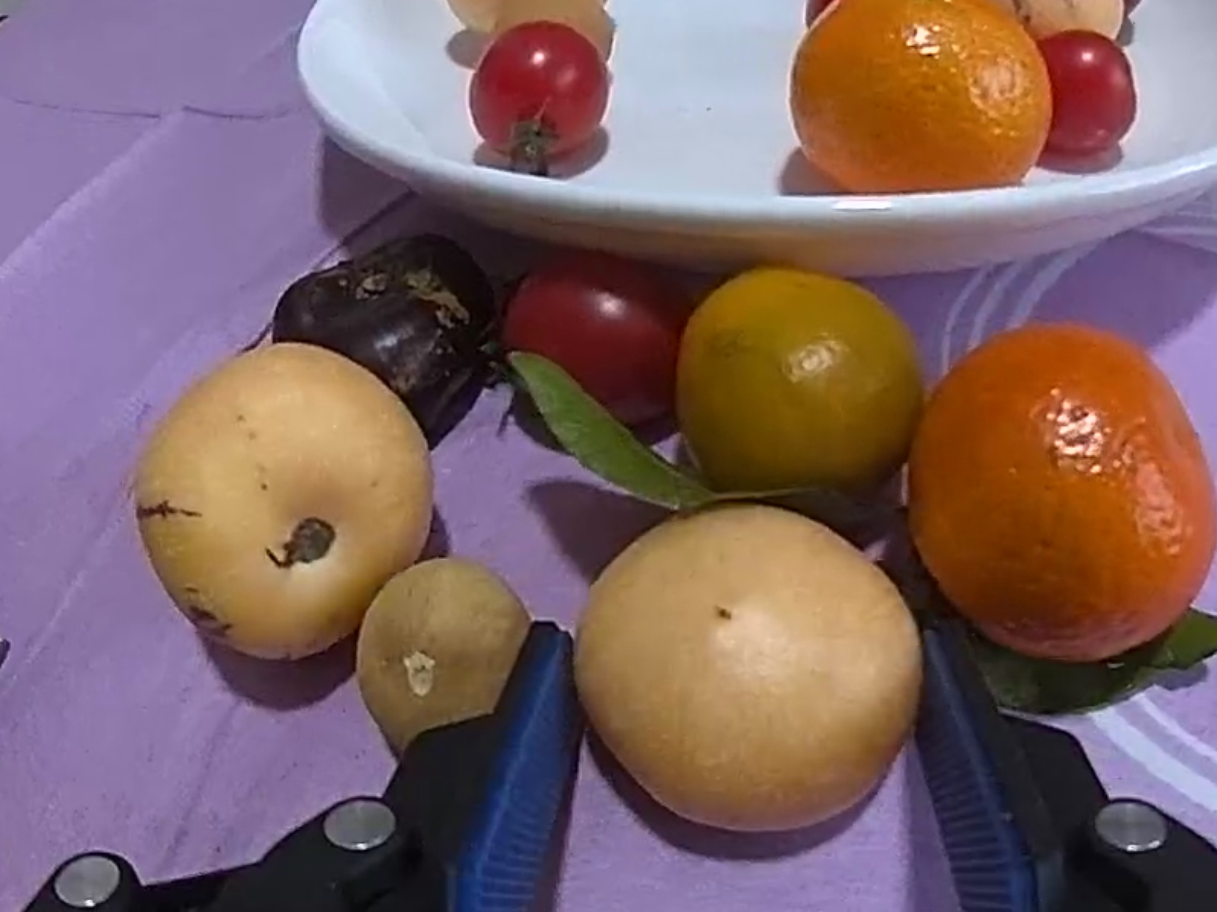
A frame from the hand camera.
### Considering only the image's vertical axis, to reach the mandarin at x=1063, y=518, which way does the white oval dish at x=742, y=2 need to move?
down

### Which horizontal direction in the frame leads the mandarin to the white oval dish at x=742, y=2?
left

### Is the pale yellow round fruit at x=751, y=663 too big across to fit between gripper fingers set to 0.072 metres? Yes or no?
no

### The pale yellow round fruit at x=751, y=663 stays put; if you carried the mandarin there, would you move it right or left across the image?
left

### Seen from the camera, does the white oval dish at x=742, y=2 have to move closer or farther to get over to the mandarin?
closer

### The pale yellow round fruit at x=751, y=663 stays put while the white oval dish at x=742, y=2 is moved to it. Is that move closer to the camera or farther from the camera?
closer

### In the image, is the pale yellow round fruit at x=751, y=663 up or down from the mandarin?
down

